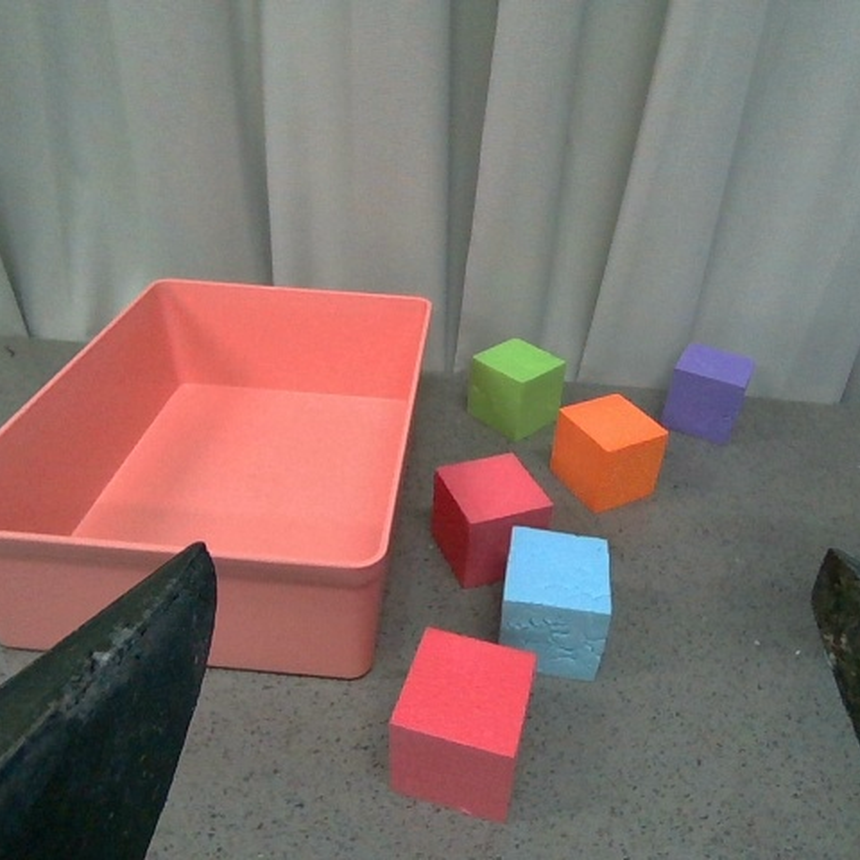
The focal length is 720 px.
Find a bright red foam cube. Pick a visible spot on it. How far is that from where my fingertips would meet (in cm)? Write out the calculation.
Where the fingertips would meet: pixel (515, 570), depth ≈ 10.2 cm
Bright red foam cube: pixel (463, 706), depth ≈ 33.6 cm
Forward = object depth - fingertip depth = 33.6 - 10.2 = 23.4 cm
Right of the fingertips ≈ -0.1 cm
Down from the fingertips ≈ 10.7 cm
Distance = √(forward² + right² + down²) = √(23.4² + (-0.1)² + 10.7²) = 25.7 cm
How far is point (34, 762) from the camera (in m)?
0.063
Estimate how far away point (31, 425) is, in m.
0.442
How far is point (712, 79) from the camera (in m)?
0.553
